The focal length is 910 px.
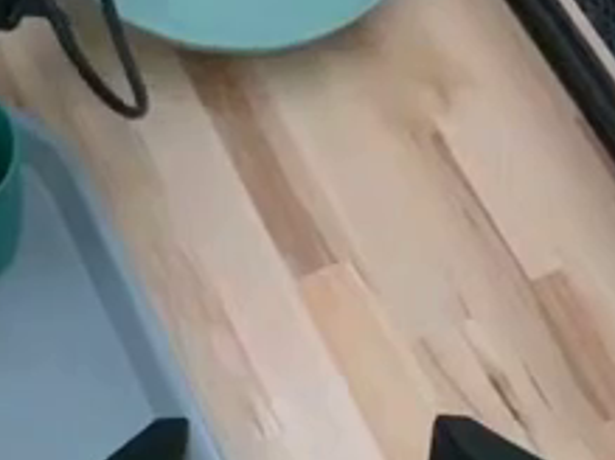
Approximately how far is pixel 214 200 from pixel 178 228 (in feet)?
0.095

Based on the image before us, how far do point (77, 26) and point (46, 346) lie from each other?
0.217 m

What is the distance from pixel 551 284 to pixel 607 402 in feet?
0.252

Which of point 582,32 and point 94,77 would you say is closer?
point 94,77

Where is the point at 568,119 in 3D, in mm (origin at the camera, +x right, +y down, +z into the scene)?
(168, -71, 618)

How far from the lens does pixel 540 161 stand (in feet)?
1.971

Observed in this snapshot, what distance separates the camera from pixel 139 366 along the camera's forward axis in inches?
19.31

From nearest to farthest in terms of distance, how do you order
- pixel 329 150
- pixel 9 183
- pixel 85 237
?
pixel 9 183 < pixel 85 237 < pixel 329 150

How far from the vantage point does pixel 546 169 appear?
598mm

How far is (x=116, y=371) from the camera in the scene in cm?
49.1

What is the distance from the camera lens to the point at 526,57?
63.4 cm

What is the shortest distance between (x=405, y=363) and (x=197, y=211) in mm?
151

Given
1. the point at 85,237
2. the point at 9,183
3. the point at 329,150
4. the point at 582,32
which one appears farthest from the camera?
the point at 582,32

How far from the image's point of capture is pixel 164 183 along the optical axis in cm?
54.8

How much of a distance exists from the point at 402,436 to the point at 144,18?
30.7cm

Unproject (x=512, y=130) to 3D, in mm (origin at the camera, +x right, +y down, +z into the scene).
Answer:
(130, -63, 607)

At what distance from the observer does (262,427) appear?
0.495 metres

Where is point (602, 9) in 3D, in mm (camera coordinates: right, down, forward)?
(325, -243, 1068)

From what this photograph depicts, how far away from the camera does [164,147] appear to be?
56.0 centimetres

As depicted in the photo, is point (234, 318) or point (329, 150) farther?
point (329, 150)

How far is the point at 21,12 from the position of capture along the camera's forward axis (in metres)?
0.492

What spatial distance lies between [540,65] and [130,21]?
27.3cm
